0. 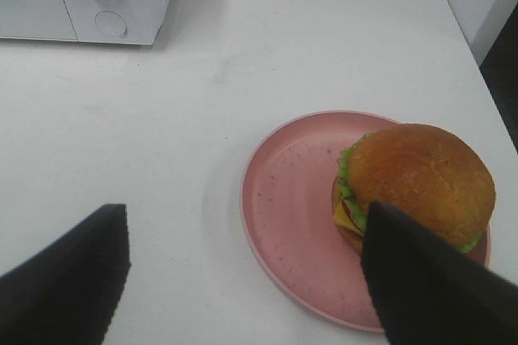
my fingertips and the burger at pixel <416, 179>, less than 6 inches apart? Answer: No.
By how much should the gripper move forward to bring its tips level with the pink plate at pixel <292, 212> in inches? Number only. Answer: 9.1
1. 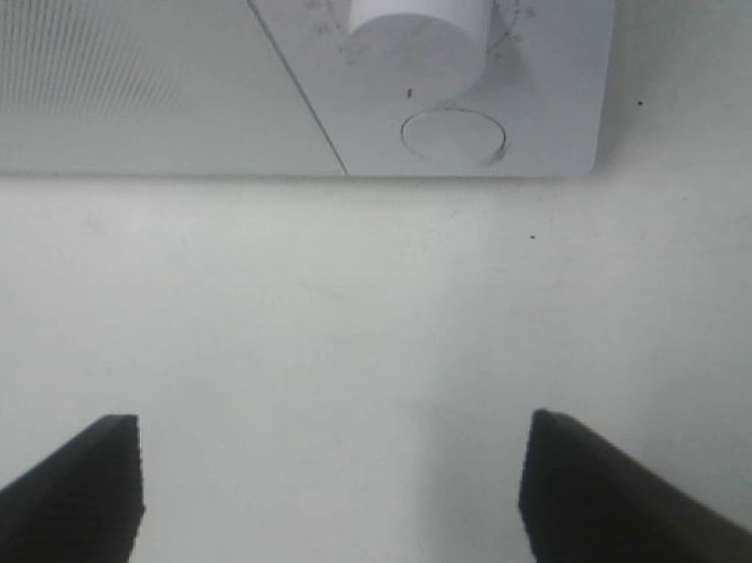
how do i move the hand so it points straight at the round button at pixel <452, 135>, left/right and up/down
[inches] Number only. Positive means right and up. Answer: (1.8, 1.6)
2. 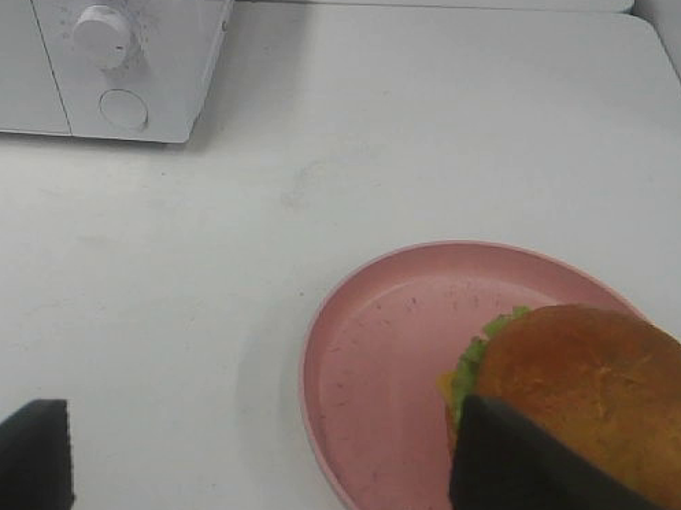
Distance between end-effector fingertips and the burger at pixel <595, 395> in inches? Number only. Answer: 8.4
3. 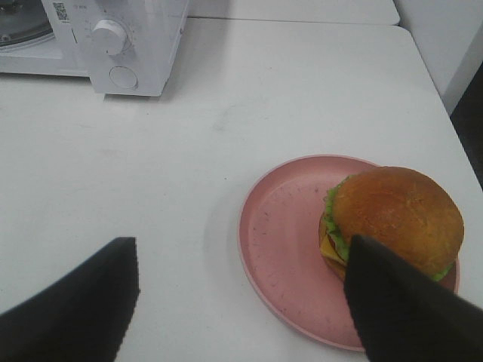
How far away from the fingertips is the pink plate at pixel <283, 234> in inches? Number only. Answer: 11.1
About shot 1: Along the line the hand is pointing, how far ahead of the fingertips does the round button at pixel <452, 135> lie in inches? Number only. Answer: 5.2
